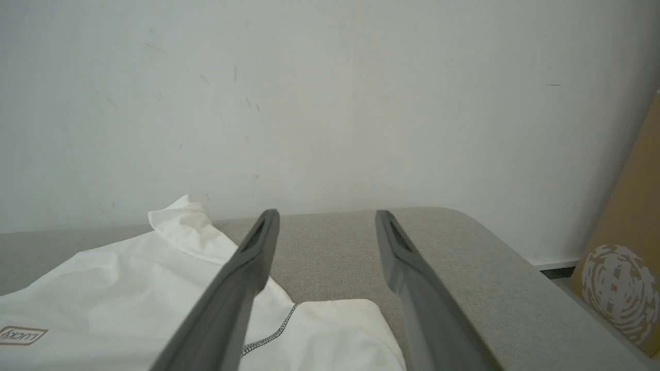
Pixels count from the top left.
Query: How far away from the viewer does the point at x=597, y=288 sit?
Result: 0.644 m.
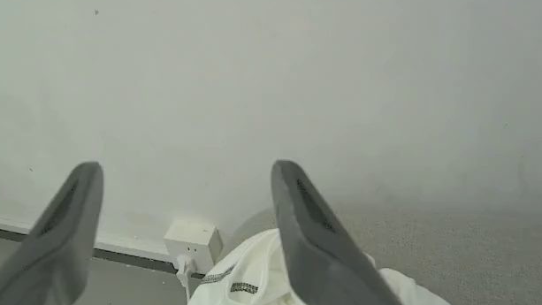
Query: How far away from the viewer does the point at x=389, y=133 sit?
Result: 0.554 m.
